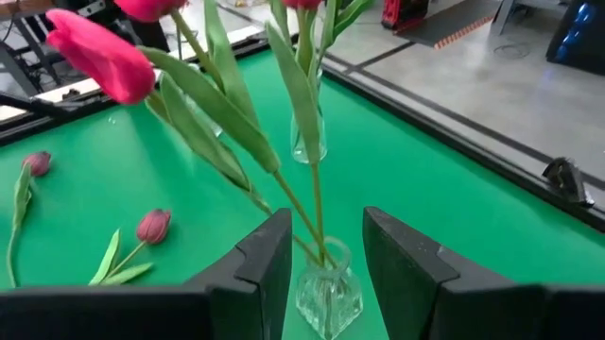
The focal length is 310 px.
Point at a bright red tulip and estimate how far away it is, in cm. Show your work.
Pixel: (95, 50)
Edge pixels: (82, 71), (113, 34)
Span in pixels = sqrt((113 - 82)^2 + (71 - 34)^2) = 48 px
Actual span: about 2.2 cm
Depth = focal length * actual span / span in pixels = 310 * 2.2 / 48 = 14.2 cm
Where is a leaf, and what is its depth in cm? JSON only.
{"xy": [108, 261], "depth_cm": 37.3}
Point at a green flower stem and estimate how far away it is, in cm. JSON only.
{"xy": [142, 245], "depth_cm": 39.9}
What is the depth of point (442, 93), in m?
2.049
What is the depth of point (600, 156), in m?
1.548
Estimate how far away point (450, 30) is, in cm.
269.6
